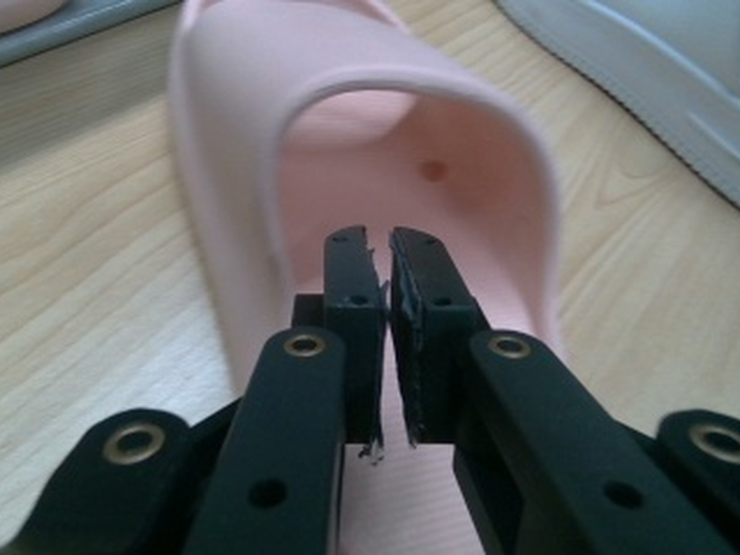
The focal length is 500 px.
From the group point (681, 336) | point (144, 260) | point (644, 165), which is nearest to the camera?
point (144, 260)

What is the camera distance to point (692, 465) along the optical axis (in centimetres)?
5.6

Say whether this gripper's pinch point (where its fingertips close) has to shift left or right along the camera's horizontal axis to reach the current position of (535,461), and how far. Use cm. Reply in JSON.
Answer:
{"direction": "right", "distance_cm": 1.8}

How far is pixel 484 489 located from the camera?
7.2 centimetres

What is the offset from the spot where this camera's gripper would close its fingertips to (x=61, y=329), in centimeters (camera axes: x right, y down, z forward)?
(-9.1, 2.0, 3.6)

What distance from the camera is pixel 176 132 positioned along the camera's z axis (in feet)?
0.578

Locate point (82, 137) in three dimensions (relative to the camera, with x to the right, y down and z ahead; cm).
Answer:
(-10.5, -5.1, 17.7)

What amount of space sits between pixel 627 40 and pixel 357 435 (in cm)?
25.4

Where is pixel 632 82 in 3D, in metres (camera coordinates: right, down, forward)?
(0.131, -0.098, 0.256)

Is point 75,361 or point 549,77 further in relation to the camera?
point 549,77

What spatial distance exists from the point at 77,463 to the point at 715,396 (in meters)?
0.213

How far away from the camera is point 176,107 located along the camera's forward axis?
176 millimetres

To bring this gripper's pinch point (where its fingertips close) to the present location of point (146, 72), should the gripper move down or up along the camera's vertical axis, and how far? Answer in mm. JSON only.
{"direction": "up", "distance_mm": 79}

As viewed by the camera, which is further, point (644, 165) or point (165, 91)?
point (644, 165)

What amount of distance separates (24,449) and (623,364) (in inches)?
7.64

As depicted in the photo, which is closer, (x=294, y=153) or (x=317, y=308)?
(x=317, y=308)

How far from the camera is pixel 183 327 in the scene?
15.3cm

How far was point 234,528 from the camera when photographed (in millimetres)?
47

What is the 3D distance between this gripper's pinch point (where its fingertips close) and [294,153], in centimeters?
8.9

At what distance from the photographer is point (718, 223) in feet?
0.794

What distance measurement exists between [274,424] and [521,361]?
0.117 feet

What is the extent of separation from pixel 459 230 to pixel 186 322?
9.5 cm

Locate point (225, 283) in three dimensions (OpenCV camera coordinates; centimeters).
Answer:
(-4.5, 0.2, 15.3)

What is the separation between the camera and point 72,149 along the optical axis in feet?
0.571

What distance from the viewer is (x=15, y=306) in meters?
0.143

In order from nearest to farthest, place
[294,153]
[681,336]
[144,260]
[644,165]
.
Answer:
[144,260]
[294,153]
[681,336]
[644,165]

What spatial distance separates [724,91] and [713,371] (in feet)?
0.411
